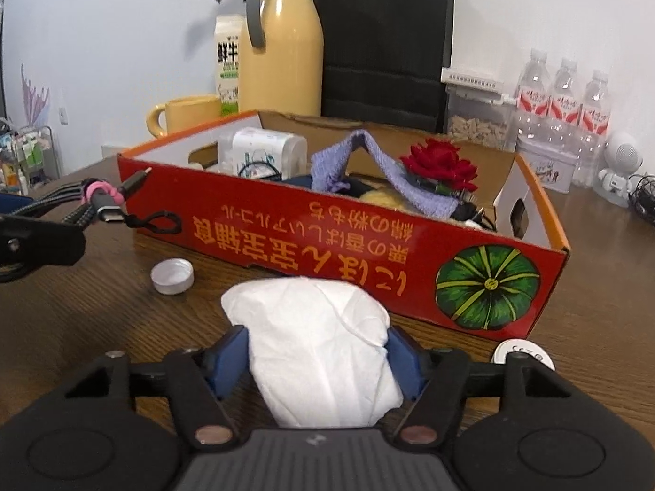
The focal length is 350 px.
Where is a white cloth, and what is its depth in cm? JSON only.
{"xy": [318, 336], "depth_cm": 12.5}
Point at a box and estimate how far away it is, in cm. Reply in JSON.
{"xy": [487, 284], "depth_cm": 17.4}
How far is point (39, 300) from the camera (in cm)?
19.8
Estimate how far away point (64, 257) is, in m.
0.12
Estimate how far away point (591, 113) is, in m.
0.43
